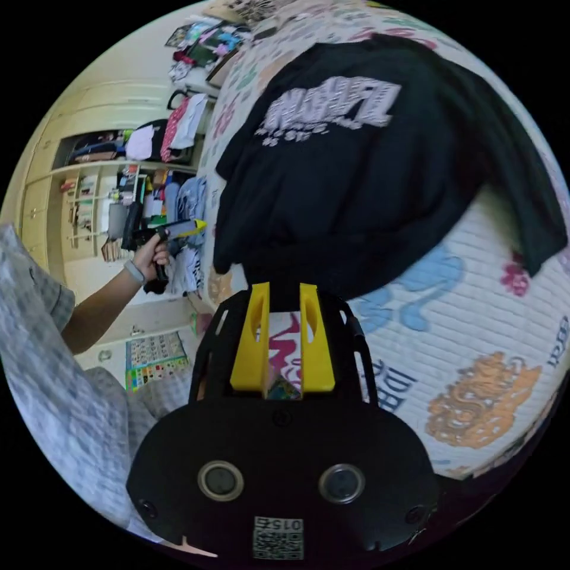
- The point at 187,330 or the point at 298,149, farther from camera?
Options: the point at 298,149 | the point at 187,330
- the point at 187,330
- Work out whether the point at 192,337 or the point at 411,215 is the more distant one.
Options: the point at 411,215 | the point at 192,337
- the point at 192,337
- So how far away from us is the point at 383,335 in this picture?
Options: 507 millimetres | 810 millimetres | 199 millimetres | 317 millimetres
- 199 millimetres
